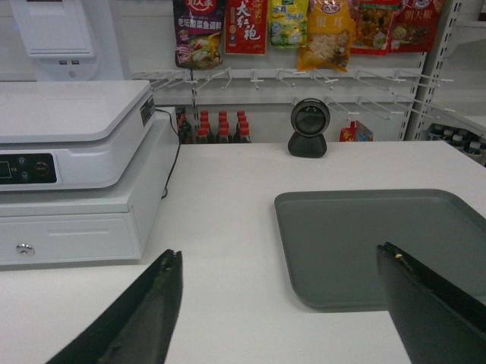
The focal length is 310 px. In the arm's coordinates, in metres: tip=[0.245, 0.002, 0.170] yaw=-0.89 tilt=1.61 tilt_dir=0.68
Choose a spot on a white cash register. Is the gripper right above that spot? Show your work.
White cash register: pixel (73, 166)
Going straight down, the gripper lands: below the picture
Offset right in the picture ≈ -0.210 m
Offset up in the picture ≈ 0.245 m
Picture right, in the arm's axes = (cos(yaw), sin(yaw)) = (cos(-0.89), sin(-0.89)) = (0.629, -0.777)
Picture up, in the arm's axes = (-sin(yaw), cos(yaw)) = (0.777, 0.629)
Move = offset right × picture right + offset up × picture up = -0.210 × (0.629, -0.777) + 0.245 × (0.777, 0.629) = (0.058, 0.317) m
Goal = tip + move = (0.245, 0.002) + (0.058, 0.317) = (0.303, 0.319) m
Length of the move = √(0.058² + 0.317²) = 0.322 m
Lined up (within 0.02 m)? 0.322 ≥ 0.02, so no
